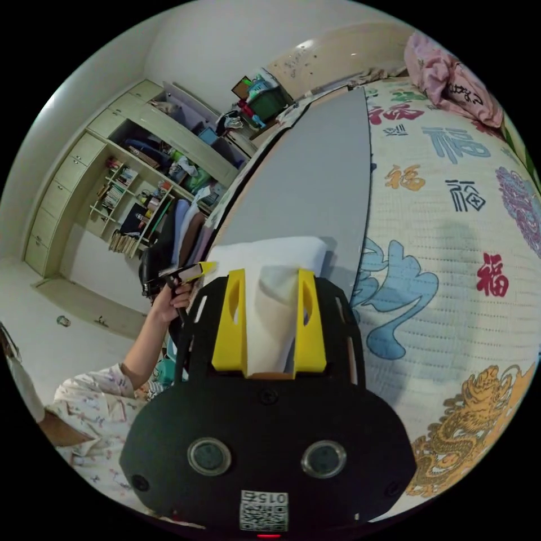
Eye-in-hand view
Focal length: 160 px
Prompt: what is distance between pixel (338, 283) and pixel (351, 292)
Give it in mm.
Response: 32 millimeters or so.

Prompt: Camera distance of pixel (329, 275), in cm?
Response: I'd say 30.1 centimeters.

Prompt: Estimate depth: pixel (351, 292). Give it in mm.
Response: I'd estimate 260 millimeters.

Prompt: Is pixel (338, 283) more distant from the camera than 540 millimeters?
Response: no

